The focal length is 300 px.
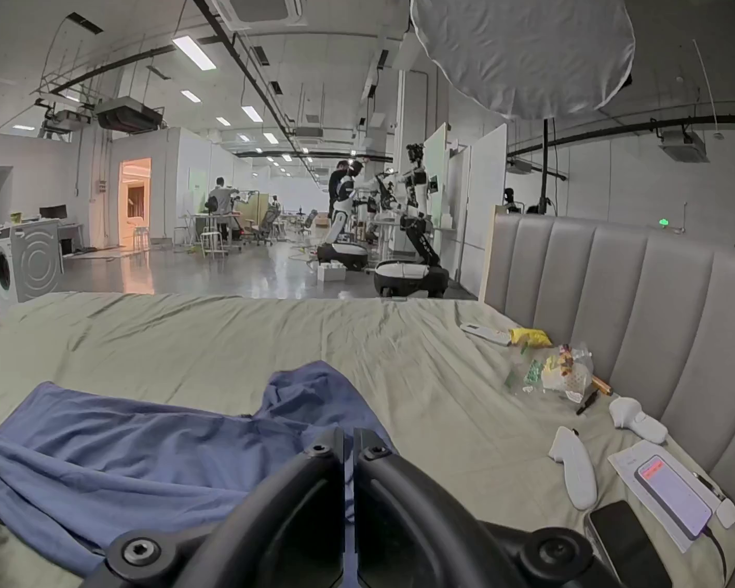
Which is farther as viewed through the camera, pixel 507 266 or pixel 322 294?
pixel 322 294

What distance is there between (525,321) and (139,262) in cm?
576.0

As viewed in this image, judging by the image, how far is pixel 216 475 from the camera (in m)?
0.265

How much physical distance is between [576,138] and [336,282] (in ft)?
23.839

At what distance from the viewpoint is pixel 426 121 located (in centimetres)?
544.9

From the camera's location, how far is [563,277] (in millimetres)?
660

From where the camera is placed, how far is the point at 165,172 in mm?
5506

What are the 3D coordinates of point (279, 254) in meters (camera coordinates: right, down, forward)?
(-1.656, -0.765, 5.372)

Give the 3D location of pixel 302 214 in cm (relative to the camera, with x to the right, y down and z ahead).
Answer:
(-153.9, -190.7, 676.4)

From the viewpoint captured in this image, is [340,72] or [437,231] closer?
[437,231]

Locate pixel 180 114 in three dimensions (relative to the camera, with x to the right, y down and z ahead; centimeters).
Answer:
(-464.4, -463.6, 558.9)

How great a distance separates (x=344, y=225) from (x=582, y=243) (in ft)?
11.985

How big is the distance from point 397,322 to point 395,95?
7094 mm

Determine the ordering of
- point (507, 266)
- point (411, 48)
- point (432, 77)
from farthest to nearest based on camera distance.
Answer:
point (432, 77)
point (411, 48)
point (507, 266)

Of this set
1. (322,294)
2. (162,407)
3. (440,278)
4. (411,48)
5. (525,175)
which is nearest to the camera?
(162,407)

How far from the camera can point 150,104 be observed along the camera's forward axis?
473.6 centimetres

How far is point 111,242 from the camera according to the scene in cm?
539.1

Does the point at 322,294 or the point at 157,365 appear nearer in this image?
the point at 157,365

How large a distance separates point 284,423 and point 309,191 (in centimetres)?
720.4

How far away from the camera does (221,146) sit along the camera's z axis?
257.79 inches

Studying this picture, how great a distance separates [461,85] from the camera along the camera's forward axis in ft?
3.210

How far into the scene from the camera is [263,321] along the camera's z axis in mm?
755

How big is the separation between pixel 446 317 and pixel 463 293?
98.06 inches
